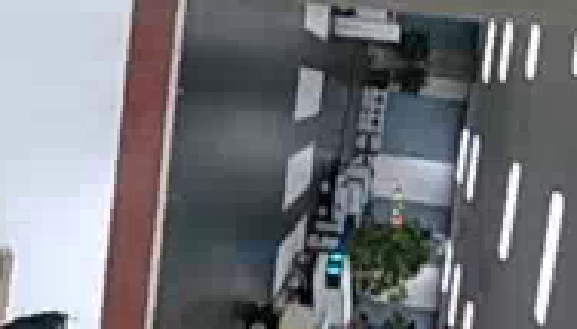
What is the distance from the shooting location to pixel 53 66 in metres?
0.493

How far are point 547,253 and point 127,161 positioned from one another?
15.925ft

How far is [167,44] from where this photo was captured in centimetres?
303.4

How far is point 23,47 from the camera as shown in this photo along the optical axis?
452 millimetres

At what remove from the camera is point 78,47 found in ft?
1.705

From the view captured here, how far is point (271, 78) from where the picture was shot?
5.422 metres

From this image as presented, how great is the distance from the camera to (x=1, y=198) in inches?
17.95

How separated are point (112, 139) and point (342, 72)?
32.712 feet

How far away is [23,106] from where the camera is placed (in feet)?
1.517

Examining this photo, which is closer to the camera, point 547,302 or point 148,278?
point 148,278

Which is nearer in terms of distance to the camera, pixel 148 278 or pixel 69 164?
pixel 69 164

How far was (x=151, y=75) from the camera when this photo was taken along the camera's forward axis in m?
2.896

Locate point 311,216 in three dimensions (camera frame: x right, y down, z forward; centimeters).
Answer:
(33.5, 70.8, 920.4)

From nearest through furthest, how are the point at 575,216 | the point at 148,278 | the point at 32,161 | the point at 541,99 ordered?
the point at 32,161
the point at 148,278
the point at 575,216
the point at 541,99

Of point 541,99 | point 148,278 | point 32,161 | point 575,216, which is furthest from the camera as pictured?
point 541,99

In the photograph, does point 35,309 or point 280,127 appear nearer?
point 35,309

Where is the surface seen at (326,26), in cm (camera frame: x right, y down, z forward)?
(49.5, -174.6, 830.6)

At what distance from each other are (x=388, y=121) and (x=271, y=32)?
29.881 feet

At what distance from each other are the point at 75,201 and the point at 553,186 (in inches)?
263.60

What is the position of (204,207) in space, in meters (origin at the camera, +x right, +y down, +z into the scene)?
(-0.489, 0.249, 3.996)

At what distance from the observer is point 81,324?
595 mm

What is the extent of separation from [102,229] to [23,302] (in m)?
0.121

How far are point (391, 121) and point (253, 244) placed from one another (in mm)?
8896
